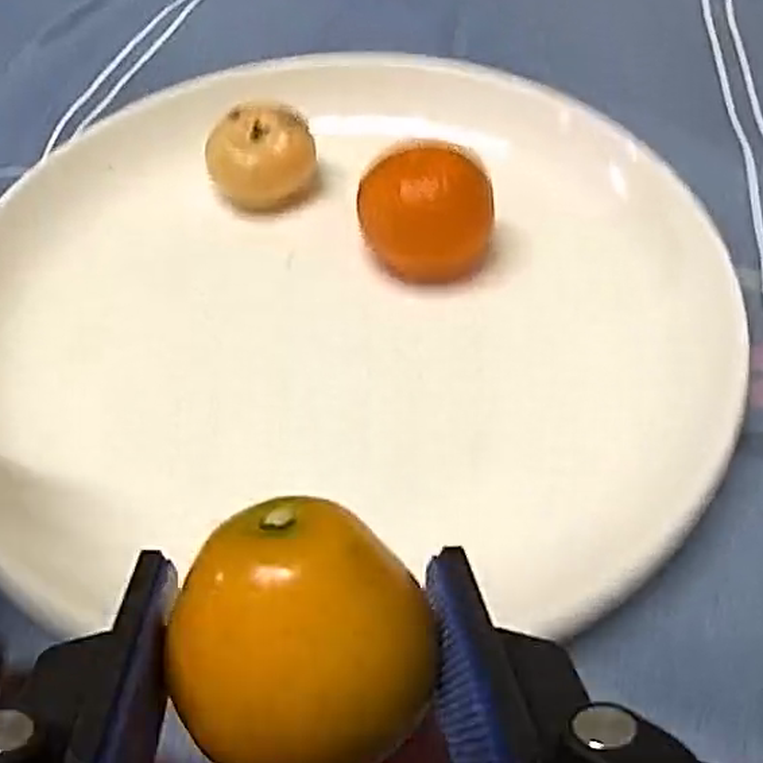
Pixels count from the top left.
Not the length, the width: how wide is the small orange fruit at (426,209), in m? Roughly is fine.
0.04m
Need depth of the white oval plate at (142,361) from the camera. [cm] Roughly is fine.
27cm
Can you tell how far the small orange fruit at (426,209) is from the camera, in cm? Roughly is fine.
25cm
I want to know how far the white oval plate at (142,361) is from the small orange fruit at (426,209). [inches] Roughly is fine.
4in
